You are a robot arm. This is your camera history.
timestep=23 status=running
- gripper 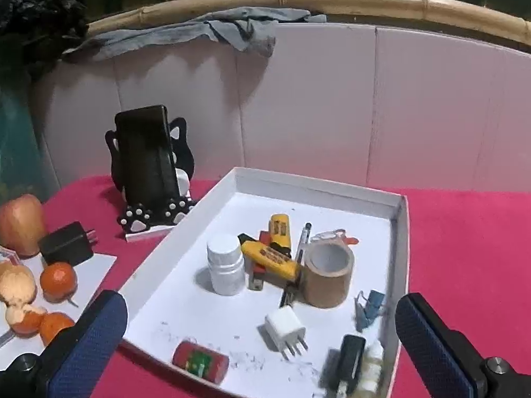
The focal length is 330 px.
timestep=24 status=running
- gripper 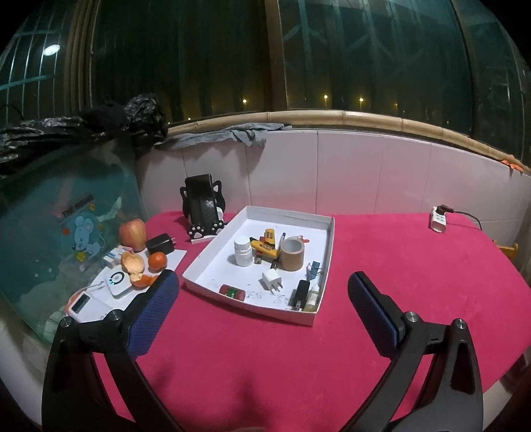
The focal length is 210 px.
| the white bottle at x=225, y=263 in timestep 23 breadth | 3.4 cm. |
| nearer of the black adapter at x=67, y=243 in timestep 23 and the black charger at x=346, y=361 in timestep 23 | The black charger. |
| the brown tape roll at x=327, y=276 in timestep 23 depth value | 28.0 cm. |
